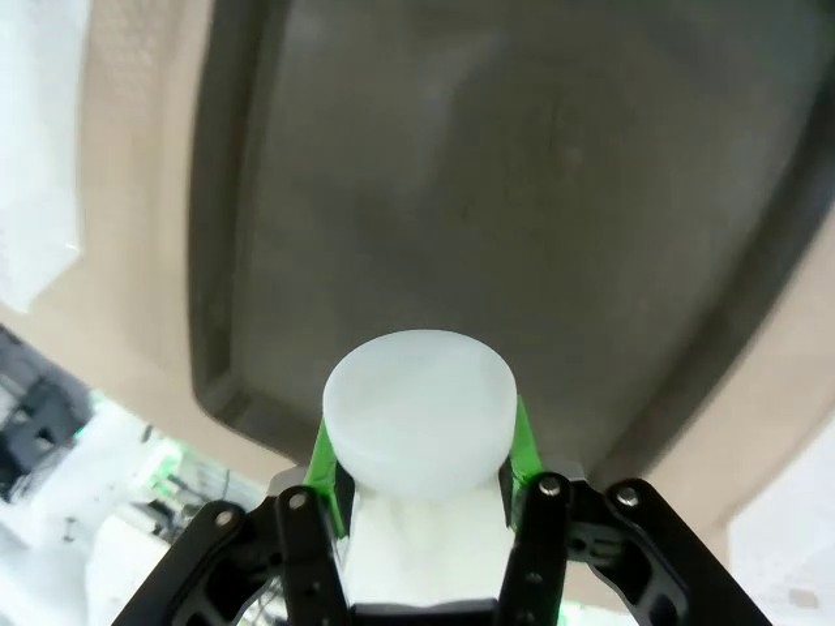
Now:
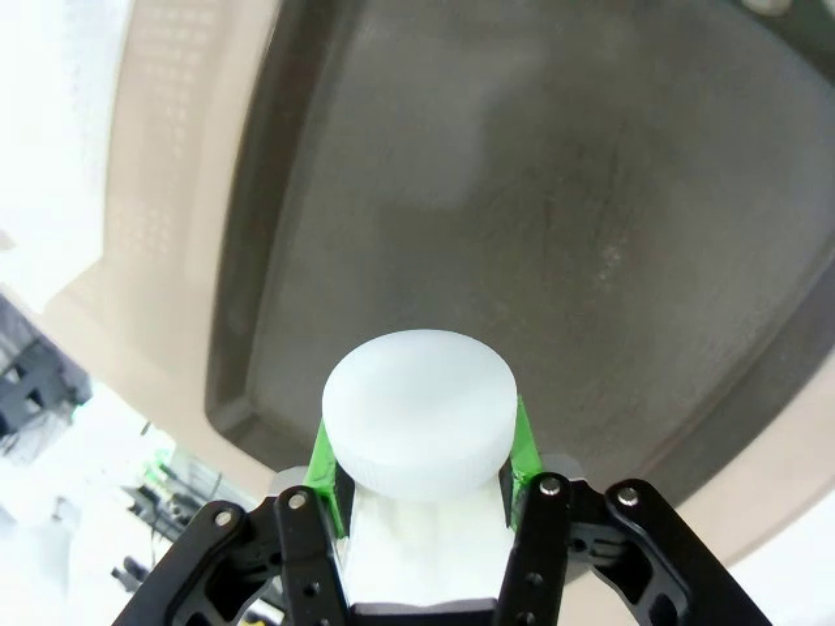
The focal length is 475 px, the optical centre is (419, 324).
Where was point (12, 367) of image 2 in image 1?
[19, 407]
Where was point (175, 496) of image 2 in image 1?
[187, 506]
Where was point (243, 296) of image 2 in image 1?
[215, 265]
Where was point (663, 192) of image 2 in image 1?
[614, 90]
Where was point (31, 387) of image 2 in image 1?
[41, 425]
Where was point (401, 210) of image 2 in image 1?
[357, 150]
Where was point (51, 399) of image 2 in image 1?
[62, 435]
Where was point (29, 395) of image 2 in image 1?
[39, 434]
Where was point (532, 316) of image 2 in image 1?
[503, 238]
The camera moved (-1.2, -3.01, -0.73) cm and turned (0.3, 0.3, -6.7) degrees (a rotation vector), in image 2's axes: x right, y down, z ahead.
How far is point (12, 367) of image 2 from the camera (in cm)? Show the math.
Same point in image 1: (19, 407)
Lens distortion: too large to triangulate
Estimated depth ≈ 191.4 cm
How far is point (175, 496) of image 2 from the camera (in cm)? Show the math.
Same point in image 1: (187, 506)
Lens distortion: too large to triangulate
Estimated depth ≈ 71.2 cm
